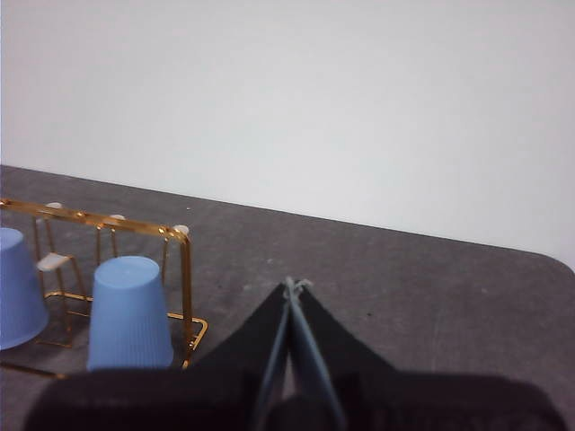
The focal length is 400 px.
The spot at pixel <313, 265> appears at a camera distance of 67.8 centimeters.
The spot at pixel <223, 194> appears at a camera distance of 85.6 centimeters.
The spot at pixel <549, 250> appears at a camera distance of 80.2 centimeters.
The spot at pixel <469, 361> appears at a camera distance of 52.1 centimeters.
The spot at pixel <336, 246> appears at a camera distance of 74.0 centimeters.
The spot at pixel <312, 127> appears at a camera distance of 77.2 centimeters.
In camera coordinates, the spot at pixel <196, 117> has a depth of 79.3 centimeters.
